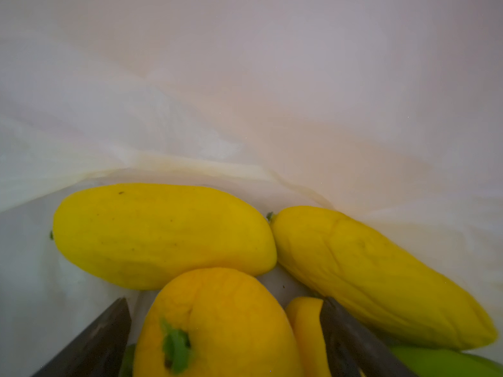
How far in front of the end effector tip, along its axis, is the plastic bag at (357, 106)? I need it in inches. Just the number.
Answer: 7.2
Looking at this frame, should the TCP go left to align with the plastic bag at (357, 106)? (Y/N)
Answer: N
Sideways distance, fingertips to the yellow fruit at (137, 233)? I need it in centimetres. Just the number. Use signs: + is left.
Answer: +4.2
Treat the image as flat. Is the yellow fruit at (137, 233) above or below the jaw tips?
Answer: above
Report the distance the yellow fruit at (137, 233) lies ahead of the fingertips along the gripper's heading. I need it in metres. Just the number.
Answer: 0.027
